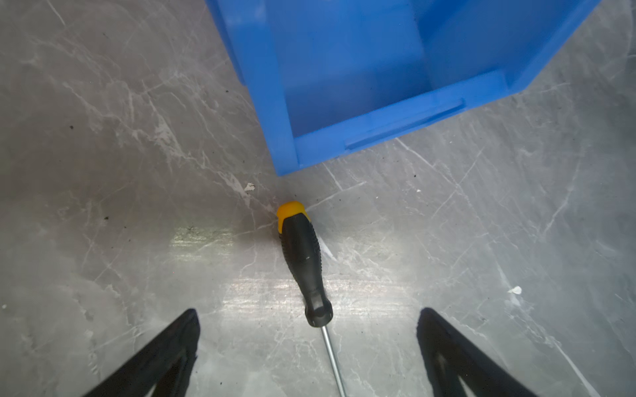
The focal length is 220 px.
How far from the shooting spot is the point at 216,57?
0.161 metres

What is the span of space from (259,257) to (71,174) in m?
0.140

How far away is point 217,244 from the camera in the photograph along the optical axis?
168mm

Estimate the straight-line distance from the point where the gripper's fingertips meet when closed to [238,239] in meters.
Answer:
0.096

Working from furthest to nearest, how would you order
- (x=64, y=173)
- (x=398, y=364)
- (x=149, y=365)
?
(x=398, y=364) → (x=64, y=173) → (x=149, y=365)

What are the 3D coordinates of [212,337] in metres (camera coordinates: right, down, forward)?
(-0.076, 0.102, 0.170)

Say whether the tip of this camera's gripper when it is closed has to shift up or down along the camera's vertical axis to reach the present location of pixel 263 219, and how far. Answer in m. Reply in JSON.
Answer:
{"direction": "up", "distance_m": 0.034}

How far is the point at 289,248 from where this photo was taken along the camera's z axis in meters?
0.151

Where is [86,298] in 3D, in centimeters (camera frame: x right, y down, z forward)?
(-16.1, 6.9, 15.8)

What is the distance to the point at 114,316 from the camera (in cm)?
16.1

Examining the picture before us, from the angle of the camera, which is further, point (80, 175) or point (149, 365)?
point (80, 175)

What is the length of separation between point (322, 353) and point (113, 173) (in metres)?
0.202

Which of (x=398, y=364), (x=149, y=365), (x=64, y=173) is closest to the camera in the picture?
(x=149, y=365)

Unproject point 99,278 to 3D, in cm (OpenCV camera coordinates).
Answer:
(-15.2, 5.5, 15.9)

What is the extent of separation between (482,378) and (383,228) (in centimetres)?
12.3

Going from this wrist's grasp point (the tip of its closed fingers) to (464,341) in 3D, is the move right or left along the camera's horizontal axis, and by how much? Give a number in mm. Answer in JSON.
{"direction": "right", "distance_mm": 52}

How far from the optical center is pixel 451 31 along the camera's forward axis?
148 millimetres

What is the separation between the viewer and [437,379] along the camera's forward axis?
3.29 inches

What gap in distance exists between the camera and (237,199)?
0.551 feet

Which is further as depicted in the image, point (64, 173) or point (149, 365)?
point (64, 173)

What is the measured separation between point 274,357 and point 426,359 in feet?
0.422

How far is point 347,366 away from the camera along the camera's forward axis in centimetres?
18.5

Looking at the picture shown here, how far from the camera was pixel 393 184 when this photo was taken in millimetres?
183

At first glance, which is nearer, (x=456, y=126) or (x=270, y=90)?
(x=270, y=90)

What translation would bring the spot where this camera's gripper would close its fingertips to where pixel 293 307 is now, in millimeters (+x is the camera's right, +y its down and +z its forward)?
(-14, 33, 83)

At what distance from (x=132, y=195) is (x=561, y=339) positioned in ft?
1.268

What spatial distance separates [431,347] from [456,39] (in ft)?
0.557
